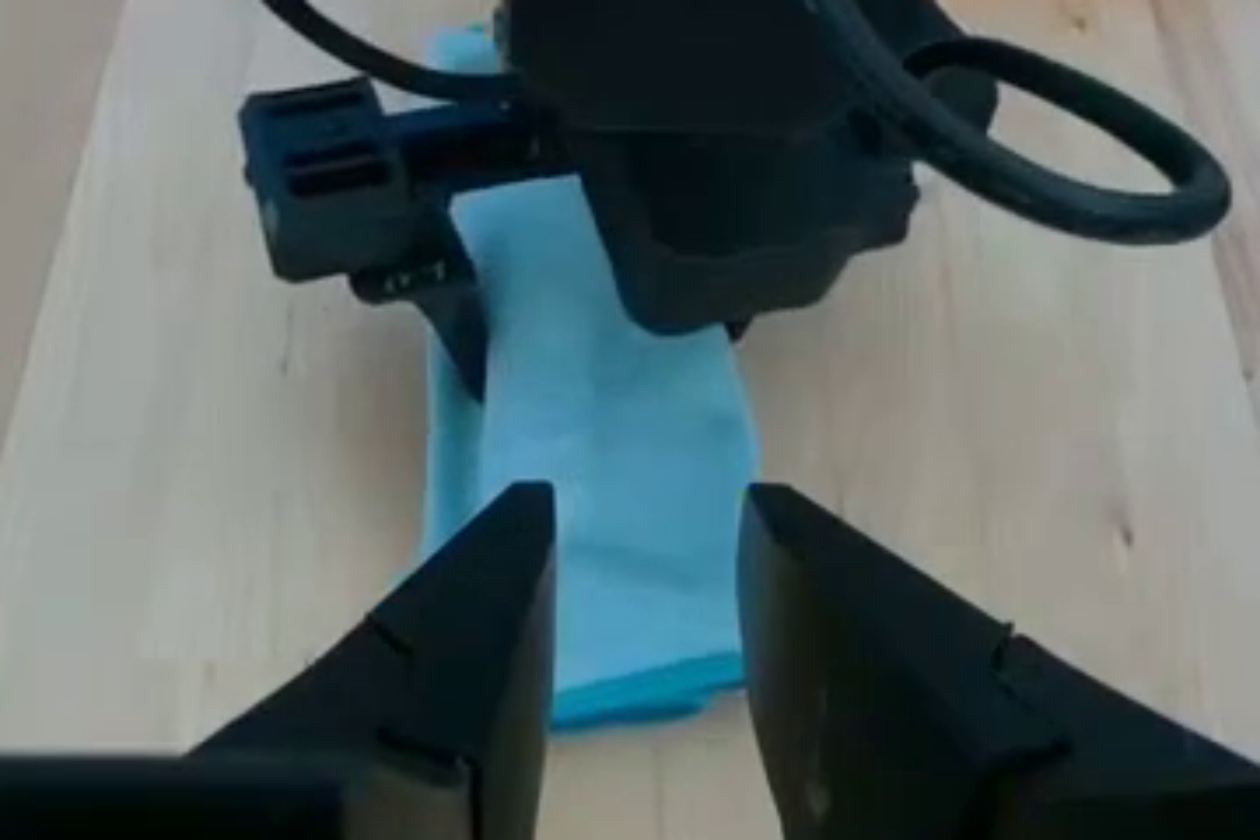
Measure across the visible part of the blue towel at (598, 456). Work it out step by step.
Physical size ≈ 9.0 cm
Opposite edges: (430, 448), (758, 464)
Size in the image = sqrt((758 - 430)^2 + (464 - 448)^2) = 328 px
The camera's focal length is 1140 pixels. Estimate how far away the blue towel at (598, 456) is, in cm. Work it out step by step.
Distance = focal length * physical size / size in the image = 1140 * 9.0 / 328 = 31.3 cm
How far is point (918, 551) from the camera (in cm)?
32.4
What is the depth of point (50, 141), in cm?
36.1
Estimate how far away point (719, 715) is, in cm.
29.9
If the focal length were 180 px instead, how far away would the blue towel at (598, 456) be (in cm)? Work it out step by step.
Distance = focal length * physical size / size in the image = 180 * 9.0 / 328 = 4.9 cm
